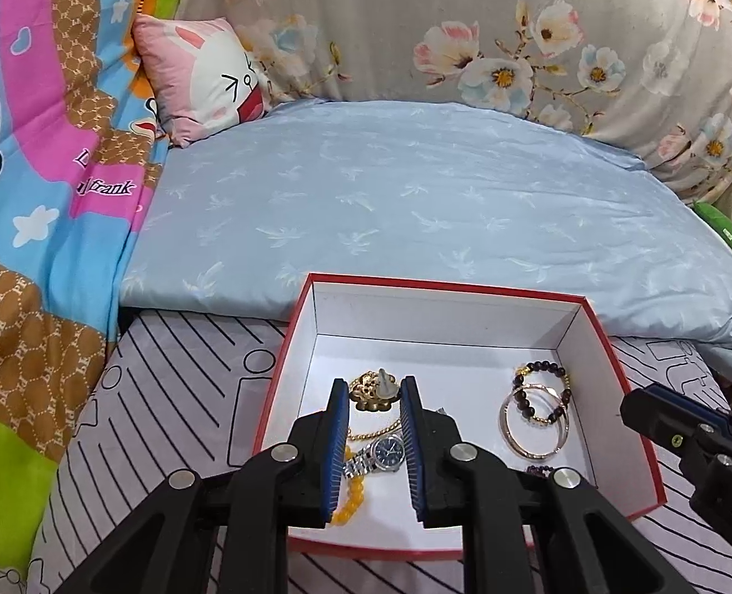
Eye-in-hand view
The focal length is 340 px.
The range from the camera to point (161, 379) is 24.1 cm.
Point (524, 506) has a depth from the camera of 5.9 cm.
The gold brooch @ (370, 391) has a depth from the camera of 12.8 cm.
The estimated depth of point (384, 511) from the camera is 18.0 cm.
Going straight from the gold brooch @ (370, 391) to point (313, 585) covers 13.2 cm.
